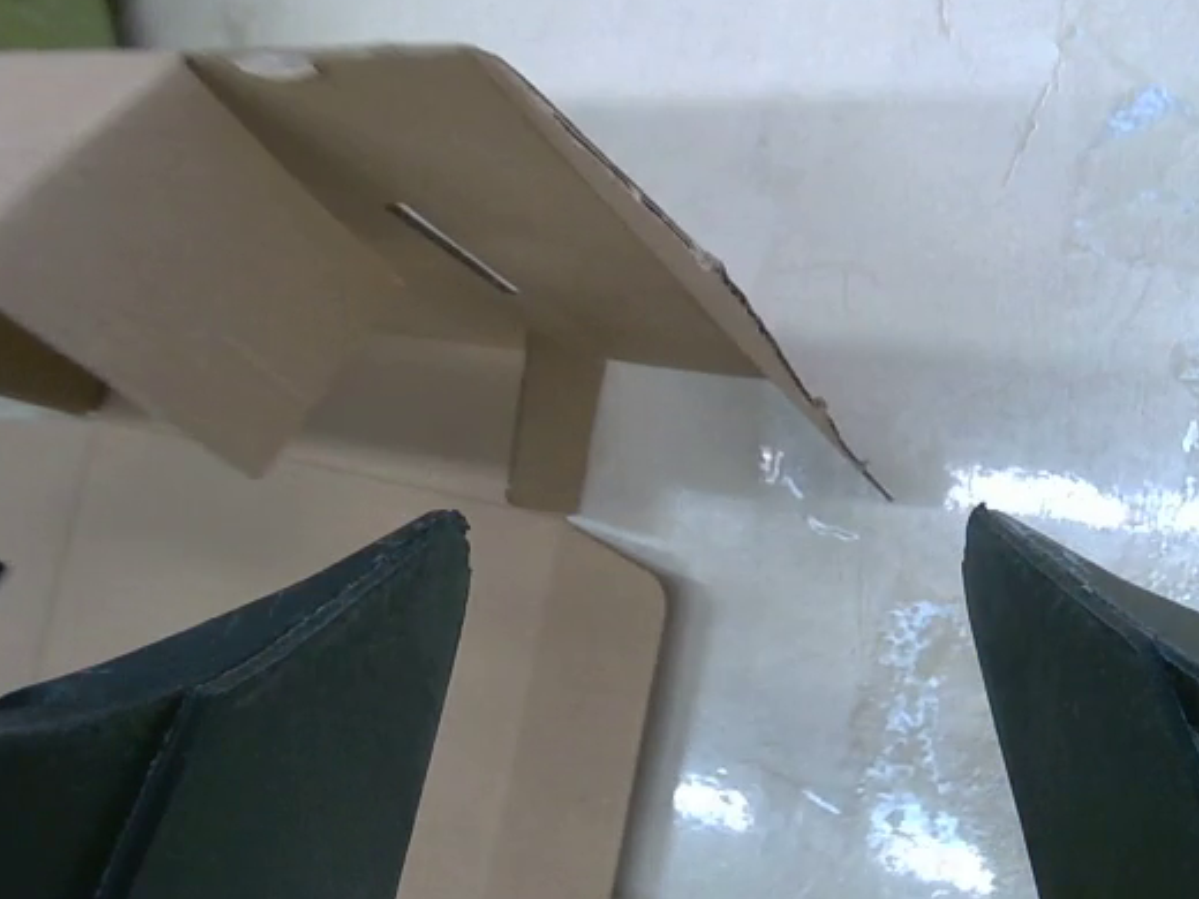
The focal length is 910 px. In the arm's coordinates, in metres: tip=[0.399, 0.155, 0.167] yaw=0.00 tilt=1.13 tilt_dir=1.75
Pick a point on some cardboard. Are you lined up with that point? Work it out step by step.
Cardboard: pixel (197, 222)
Going straight down, the gripper lands at: (880, 577)
Error right in the picture ≈ -0.101 m
Error up in the picture ≈ 0.062 m
Picture right, in the arm's axes = (cos(yaw), sin(yaw)) = (cos(0.00), sin(0.00)) = (1.000, 0.000)
Picture up, in the arm's axes = (-sin(yaw), cos(yaw)) = (0.000, 1.000)
Move = error right · picture right + error up · picture up = -0.101 · (1.000, 0.000) + 0.062 · (0.000, 1.000) = (-0.101, 0.062) m
Target = tip + move = (0.399, 0.155) + (-0.101, 0.062) = (0.298, 0.217) m
Distance to move = √((-0.101)² + 0.062²) = 0.119 m
Lined up (within 0.02 m)? 0.119 ≥ 0.02, so no
